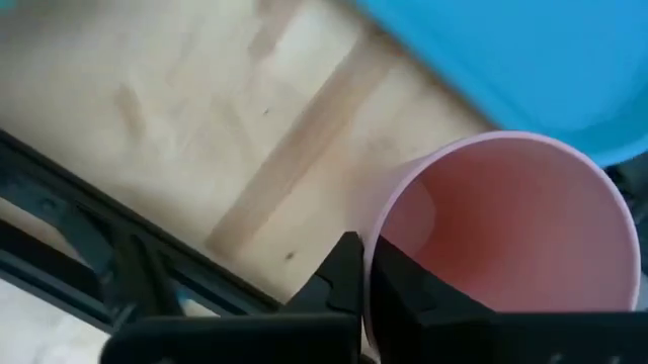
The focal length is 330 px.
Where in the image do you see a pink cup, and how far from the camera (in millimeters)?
(506, 233), 133 millimeters

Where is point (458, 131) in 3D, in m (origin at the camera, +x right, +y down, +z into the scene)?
(0.089, -0.036, 0.221)

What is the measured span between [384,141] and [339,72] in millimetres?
53

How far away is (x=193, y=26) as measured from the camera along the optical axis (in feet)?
0.64

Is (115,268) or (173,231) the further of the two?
(173,231)

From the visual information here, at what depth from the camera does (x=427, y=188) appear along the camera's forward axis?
182mm

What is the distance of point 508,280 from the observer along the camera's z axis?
0.416ft

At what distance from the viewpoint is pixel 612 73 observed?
0.696ft

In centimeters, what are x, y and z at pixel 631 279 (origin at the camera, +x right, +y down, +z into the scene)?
(8.5, 2.6, 9.0)

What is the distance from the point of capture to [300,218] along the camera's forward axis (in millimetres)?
235

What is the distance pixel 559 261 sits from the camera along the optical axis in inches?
4.33

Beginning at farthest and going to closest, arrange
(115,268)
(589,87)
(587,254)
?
(589,87) → (115,268) → (587,254)

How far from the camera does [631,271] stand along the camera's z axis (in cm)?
9.1

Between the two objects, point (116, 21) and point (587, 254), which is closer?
point (587, 254)

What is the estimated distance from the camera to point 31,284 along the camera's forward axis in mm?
211

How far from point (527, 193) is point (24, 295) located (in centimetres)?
33.0

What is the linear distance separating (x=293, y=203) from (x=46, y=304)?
0.20 metres

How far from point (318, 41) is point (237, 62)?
0.05m
